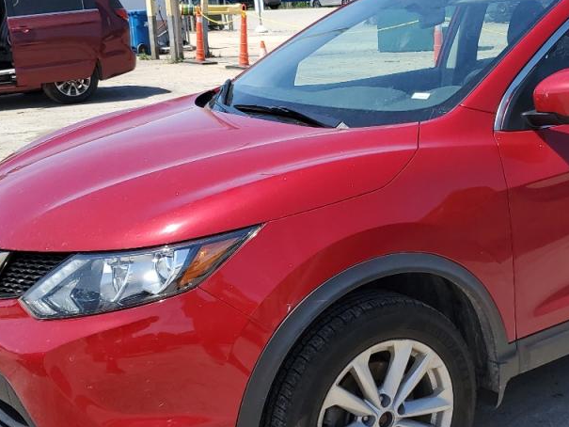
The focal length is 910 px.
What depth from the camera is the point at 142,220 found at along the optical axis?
104 inches

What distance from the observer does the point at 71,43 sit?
13644mm

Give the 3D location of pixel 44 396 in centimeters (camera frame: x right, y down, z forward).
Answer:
(-66, 51, 261)

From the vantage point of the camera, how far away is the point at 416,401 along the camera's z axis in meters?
2.94

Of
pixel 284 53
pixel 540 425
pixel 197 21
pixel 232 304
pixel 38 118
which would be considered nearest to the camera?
pixel 232 304

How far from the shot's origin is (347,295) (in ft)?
9.15

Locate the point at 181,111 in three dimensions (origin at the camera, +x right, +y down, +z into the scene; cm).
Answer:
(-42, -42, 389)

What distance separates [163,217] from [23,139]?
915 centimetres

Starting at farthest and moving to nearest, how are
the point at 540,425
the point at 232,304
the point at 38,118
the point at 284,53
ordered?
1. the point at 38,118
2. the point at 284,53
3. the point at 540,425
4. the point at 232,304

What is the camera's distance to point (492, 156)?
3.01 meters

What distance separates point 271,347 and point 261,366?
0.06 metres

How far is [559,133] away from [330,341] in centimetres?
117

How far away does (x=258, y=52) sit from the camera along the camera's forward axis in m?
23.3

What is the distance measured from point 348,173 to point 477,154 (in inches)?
19.4

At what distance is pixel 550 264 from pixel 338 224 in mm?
905

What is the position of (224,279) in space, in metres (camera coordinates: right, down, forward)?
(-0.16, 0.18, 2.55)

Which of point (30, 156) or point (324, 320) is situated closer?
point (324, 320)

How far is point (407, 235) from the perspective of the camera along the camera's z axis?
2.81 metres

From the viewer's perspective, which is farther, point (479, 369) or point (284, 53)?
point (284, 53)

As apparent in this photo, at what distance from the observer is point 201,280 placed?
254 cm

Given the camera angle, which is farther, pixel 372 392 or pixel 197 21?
pixel 197 21

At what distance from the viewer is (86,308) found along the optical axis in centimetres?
258

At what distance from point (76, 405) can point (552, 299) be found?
5.45 ft
